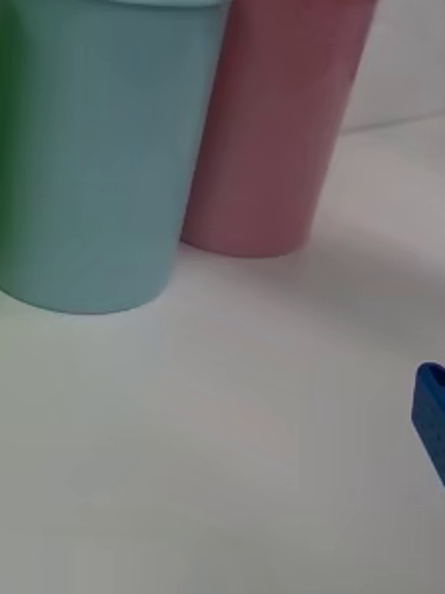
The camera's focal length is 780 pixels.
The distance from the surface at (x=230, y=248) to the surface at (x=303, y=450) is 20 cm.
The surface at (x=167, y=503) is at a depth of 39 cm.
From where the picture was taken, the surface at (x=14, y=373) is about 45 cm away.
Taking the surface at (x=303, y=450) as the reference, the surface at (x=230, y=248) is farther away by 16 cm.
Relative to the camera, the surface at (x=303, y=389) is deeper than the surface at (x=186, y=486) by 8 cm.
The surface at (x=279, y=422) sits 45 cm from the camera.
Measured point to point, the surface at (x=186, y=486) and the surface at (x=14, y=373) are 12 cm apart.
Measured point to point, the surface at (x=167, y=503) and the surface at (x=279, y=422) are 9 cm apart.
